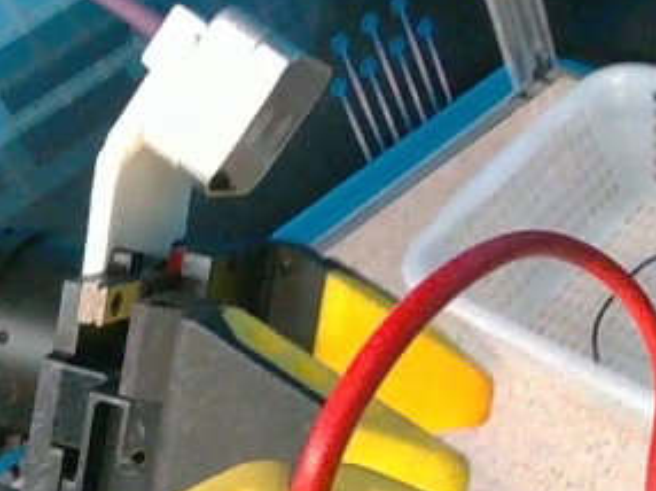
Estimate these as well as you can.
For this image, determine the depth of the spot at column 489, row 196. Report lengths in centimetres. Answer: I'd estimate 65.4 centimetres.
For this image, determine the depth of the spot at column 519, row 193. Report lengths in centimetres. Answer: I'd estimate 67.0 centimetres.
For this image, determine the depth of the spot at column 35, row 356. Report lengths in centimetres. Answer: I'd estimate 23.0 centimetres.
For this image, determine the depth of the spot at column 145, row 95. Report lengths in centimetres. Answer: I'd estimate 22.2 centimetres.
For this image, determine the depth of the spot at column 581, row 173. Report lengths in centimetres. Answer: I'd estimate 70.0 centimetres.
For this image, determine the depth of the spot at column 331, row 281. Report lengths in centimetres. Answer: I'd estimate 28.1 centimetres.
